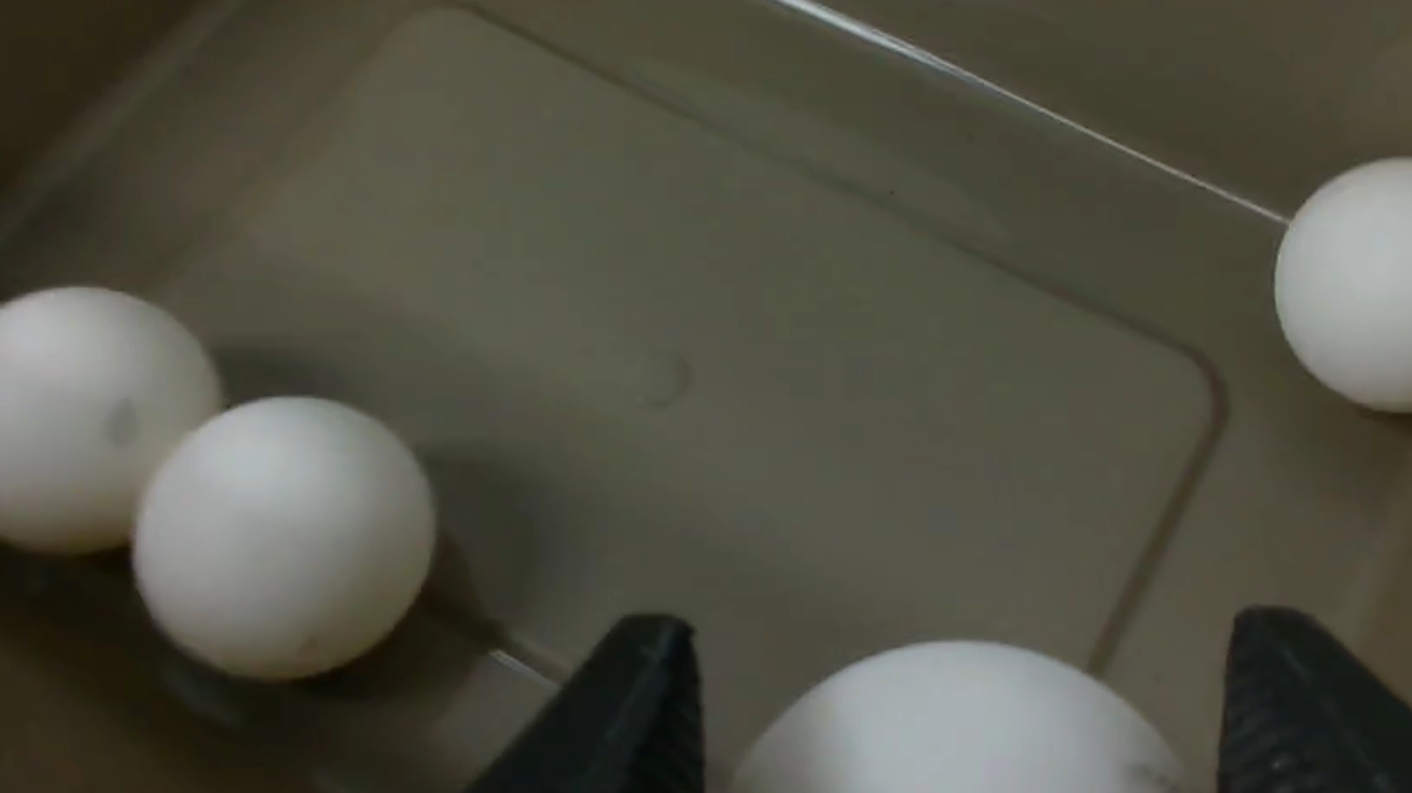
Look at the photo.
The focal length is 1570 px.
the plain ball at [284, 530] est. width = 3.9 centimetres
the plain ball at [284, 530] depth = 22.0 centimetres
